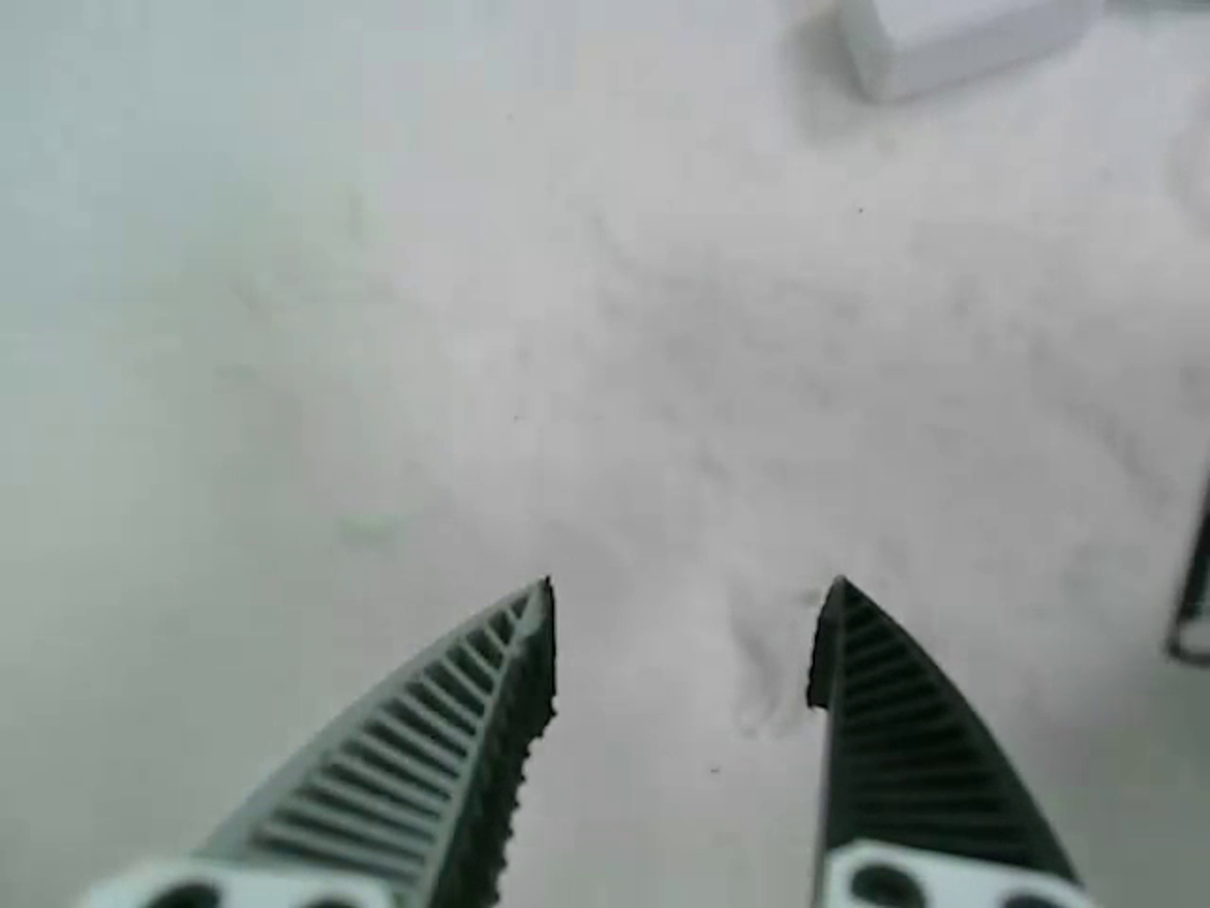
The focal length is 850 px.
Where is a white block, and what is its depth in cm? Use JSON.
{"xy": [946, 38], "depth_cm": 16.7}
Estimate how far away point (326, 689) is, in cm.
18.5
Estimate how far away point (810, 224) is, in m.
0.183
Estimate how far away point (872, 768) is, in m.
0.086
